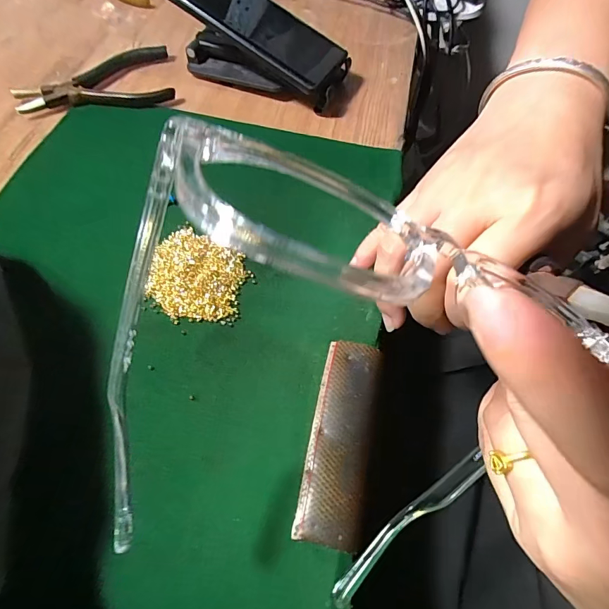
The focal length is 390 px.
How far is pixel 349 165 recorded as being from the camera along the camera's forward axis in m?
0.351

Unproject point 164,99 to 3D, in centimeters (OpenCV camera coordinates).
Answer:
(-13.3, -19.5, 37.7)

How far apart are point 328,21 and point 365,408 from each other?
0.455 metres

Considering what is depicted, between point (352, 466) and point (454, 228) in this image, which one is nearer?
point (454, 228)

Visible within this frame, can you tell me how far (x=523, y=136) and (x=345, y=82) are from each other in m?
0.292

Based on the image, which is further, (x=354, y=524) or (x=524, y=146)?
(x=354, y=524)

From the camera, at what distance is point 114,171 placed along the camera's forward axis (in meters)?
0.335

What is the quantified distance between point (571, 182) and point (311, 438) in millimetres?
181

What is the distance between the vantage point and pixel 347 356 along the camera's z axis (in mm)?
258

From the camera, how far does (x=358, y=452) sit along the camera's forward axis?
231 mm

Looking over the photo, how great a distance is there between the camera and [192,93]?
15.21 inches

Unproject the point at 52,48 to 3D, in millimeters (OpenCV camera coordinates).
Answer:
(-259, -263, 410)

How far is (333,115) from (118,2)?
30.4 cm

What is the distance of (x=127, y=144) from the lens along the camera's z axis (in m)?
0.345

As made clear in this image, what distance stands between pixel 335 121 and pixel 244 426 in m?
0.291

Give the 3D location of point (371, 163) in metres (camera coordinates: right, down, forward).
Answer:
(0.060, -0.125, 0.351)

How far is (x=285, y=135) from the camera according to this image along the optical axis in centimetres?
36.5

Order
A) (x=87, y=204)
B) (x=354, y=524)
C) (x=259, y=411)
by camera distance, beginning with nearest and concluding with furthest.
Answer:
(x=354, y=524) → (x=259, y=411) → (x=87, y=204)

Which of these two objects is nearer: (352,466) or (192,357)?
(352,466)

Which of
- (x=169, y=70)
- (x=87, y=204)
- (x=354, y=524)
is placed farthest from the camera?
(x=169, y=70)

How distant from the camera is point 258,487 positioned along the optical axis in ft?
0.741

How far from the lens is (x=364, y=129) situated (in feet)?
1.209

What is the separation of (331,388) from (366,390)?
0.074 feet
